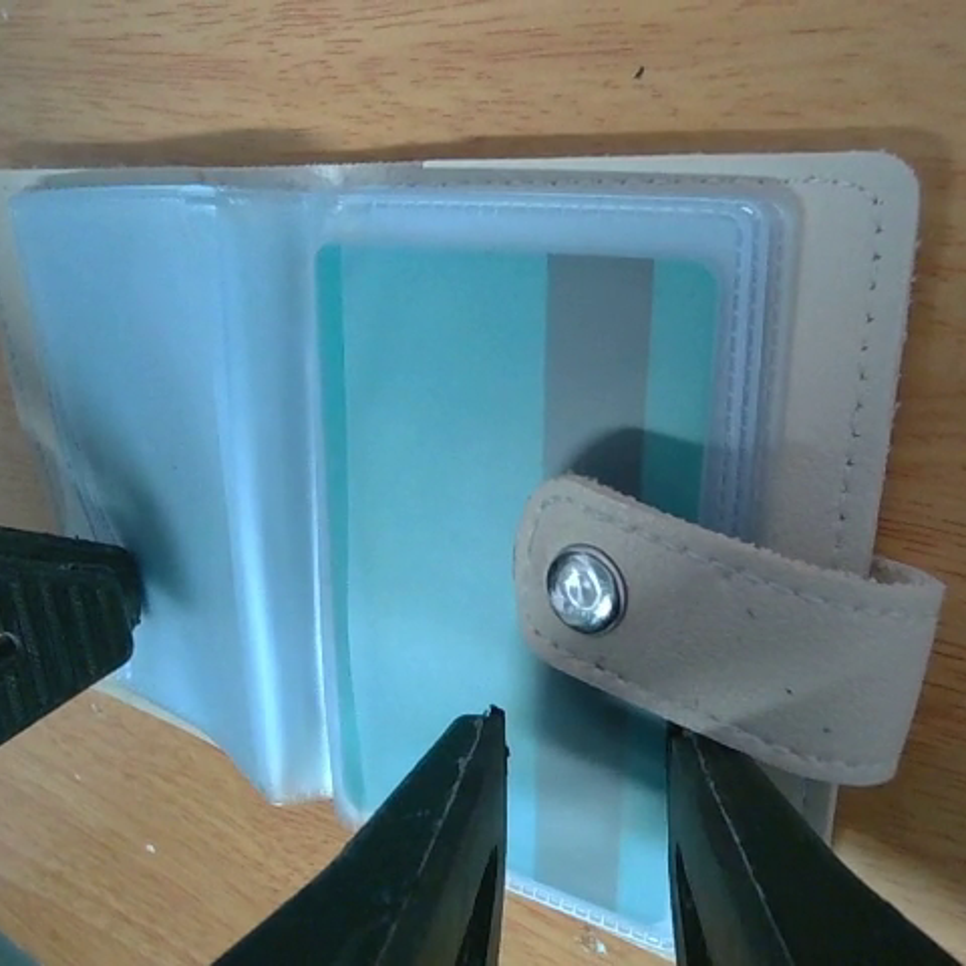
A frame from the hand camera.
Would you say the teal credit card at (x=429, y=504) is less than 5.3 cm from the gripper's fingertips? Yes
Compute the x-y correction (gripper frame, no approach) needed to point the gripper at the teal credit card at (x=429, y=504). Left 2.1 cm and up 2.4 cm
